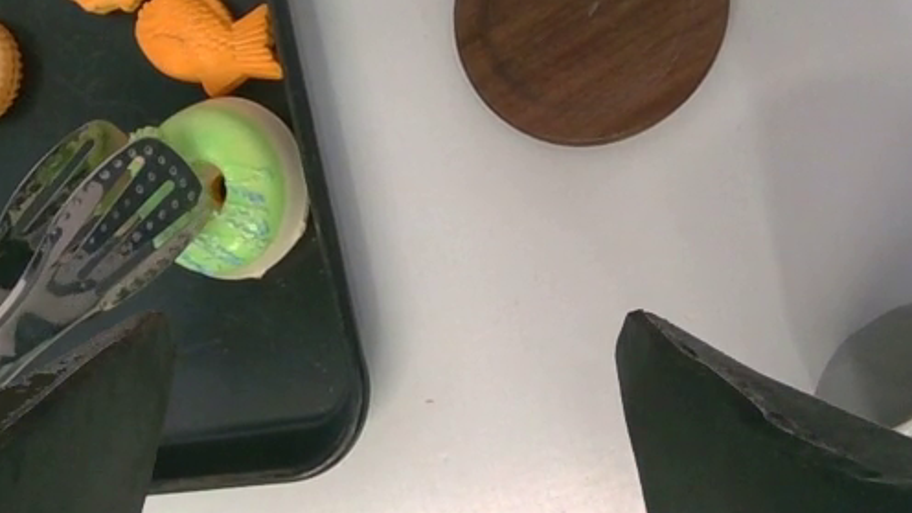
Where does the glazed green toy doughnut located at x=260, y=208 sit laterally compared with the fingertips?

0.049 metres left

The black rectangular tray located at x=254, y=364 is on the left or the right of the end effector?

Left

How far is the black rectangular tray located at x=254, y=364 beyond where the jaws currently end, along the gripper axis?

0.081 metres

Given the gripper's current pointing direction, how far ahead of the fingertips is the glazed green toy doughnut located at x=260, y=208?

0.104 metres

